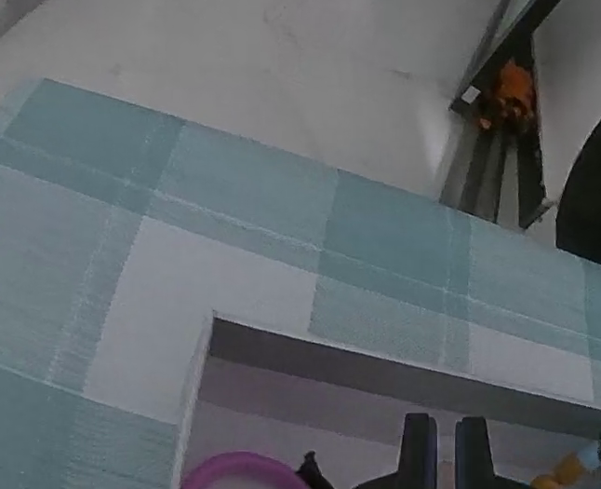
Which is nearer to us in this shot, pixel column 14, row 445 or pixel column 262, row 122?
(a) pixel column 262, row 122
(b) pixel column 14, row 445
(b) pixel column 14, row 445
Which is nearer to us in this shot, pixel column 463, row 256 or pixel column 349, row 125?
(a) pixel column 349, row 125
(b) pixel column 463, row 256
(b) pixel column 463, row 256
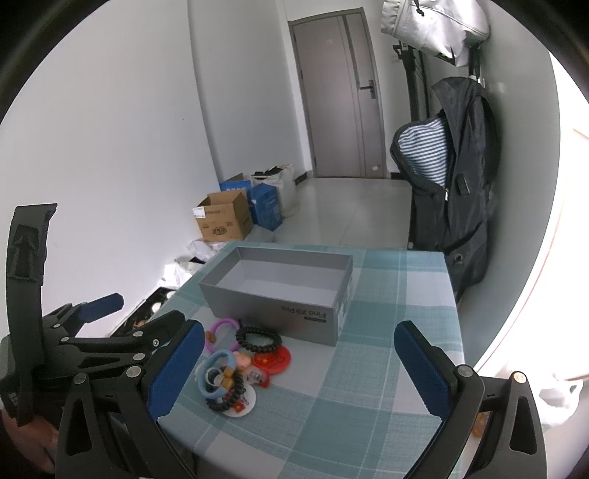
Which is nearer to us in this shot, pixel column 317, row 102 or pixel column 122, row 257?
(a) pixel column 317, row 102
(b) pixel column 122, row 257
(b) pixel column 122, row 257
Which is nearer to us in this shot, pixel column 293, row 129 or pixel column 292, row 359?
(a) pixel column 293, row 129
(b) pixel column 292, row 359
(b) pixel column 292, row 359
